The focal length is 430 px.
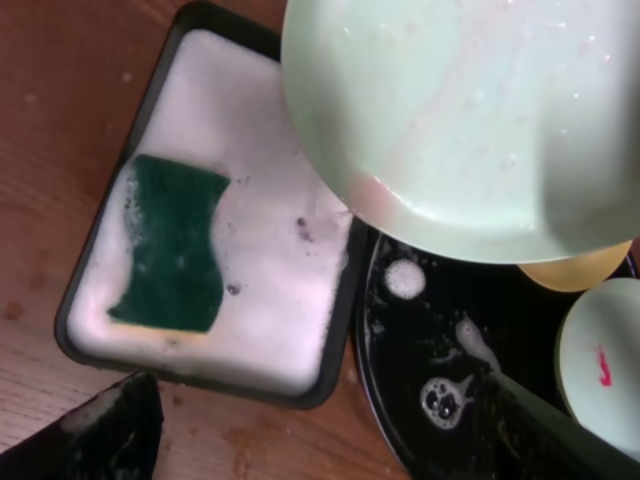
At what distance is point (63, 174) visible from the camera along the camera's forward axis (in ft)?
1.000

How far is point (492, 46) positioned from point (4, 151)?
31.0cm

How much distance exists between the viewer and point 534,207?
0.197 meters

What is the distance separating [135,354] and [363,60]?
9.18 inches

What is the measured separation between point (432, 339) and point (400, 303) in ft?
0.148

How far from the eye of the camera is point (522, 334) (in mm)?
425

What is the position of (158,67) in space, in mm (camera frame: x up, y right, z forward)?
(134, -126, 335)

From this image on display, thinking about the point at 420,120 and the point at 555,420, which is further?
the point at 420,120

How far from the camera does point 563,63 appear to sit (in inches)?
6.62

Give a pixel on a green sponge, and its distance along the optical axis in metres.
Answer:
(174, 240), 0.296 metres

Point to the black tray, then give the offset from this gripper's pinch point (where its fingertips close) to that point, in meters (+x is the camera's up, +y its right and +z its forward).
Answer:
(424, 348), offset (-0.062, 0.094, 0.287)

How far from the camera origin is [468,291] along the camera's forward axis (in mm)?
410

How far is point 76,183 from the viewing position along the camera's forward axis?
1.008ft

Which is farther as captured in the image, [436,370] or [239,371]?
[436,370]

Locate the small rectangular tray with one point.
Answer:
[90, 332]

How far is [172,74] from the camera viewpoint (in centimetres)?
33.1

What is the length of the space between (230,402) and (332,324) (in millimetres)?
97

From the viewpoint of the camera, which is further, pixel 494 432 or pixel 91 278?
pixel 91 278

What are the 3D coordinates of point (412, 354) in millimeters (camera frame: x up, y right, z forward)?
(-99, 81, 377)

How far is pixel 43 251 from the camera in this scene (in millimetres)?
293
